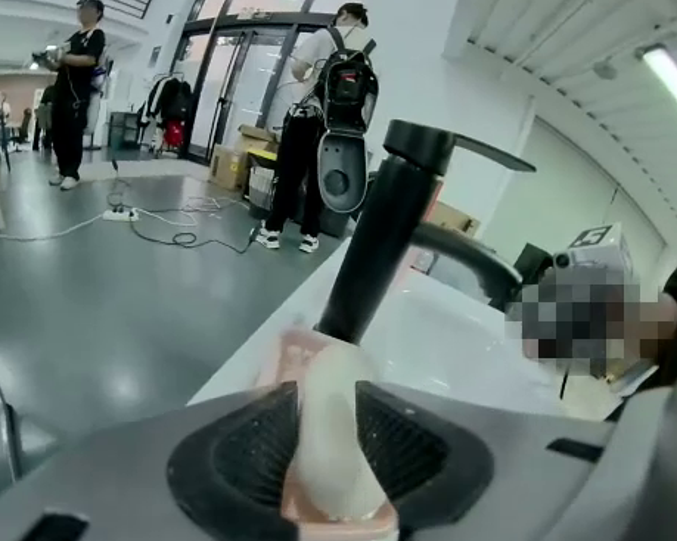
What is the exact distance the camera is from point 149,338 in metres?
0.586

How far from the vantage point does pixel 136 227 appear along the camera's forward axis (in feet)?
3.471

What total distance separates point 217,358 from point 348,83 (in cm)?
139.8

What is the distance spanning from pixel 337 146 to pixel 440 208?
1735 millimetres

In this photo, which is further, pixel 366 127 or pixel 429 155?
pixel 366 127

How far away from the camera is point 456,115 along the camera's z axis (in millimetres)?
2071

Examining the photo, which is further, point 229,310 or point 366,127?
point 366,127

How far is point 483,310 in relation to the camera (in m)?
0.409

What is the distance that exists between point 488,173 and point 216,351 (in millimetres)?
3005

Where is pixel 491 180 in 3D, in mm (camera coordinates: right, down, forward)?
(1800, -1046, 2220)

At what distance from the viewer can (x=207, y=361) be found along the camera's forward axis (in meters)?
0.622

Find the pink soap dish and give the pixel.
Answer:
[289, 353]

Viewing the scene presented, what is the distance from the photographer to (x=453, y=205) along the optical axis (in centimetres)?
243.7

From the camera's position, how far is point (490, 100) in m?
1.898

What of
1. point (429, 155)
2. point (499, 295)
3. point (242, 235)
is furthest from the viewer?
point (242, 235)

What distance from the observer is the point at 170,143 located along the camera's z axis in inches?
116.38

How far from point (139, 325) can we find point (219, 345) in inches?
11.95

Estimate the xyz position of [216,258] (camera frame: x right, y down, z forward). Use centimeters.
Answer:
(-67.8, -6.6, 113.0)
